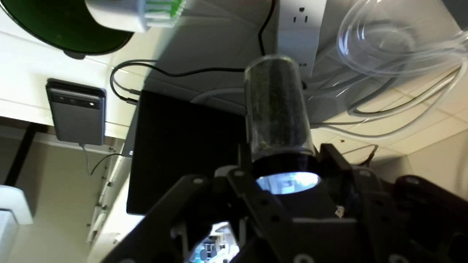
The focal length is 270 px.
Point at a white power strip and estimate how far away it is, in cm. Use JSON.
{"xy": [301, 12], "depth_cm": 29.1}
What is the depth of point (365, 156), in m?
0.685
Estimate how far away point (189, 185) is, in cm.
11.4
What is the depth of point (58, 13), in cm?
20.7
